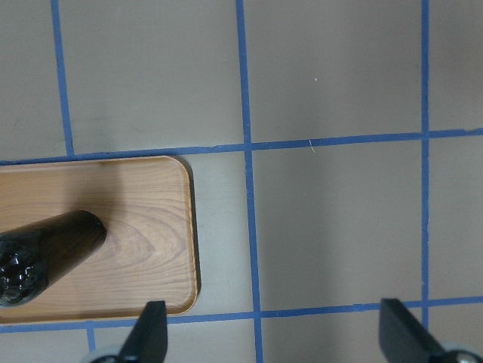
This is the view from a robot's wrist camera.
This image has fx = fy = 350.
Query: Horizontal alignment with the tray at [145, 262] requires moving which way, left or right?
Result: Looks like left.
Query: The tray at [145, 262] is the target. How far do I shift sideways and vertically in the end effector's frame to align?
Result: Shift 5.9 inches left and 3.5 inches down.
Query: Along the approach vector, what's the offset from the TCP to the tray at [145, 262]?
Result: 12.7 inches from the fingertips.
